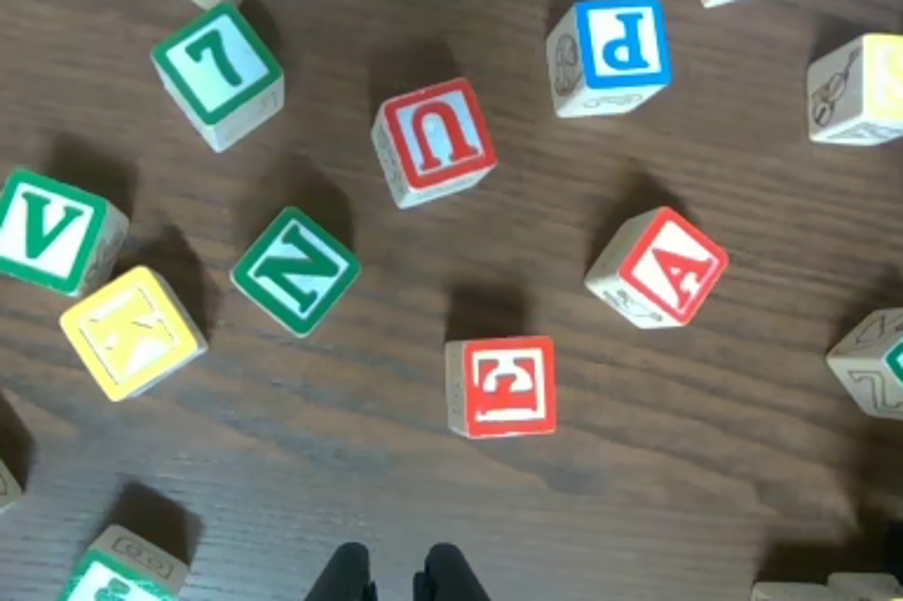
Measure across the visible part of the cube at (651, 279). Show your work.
True size ≈ 3.7 cm
Opposite edges: (624, 315), (693, 225)
Size in pixels = √((693 - 624)² + (315 - 225)²) = 113 px
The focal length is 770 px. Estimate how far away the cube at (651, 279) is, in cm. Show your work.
Depth = focal length × true size / size in pixels = 770 × 3.7 / 113 = 25.2 cm
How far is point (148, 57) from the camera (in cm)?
25.8
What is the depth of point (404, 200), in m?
0.256
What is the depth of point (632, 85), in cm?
24.7
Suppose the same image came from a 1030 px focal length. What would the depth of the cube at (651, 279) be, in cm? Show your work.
Depth = focal length × true size / size in pixels = 1030 × 3.7 / 113 = 33.7 cm
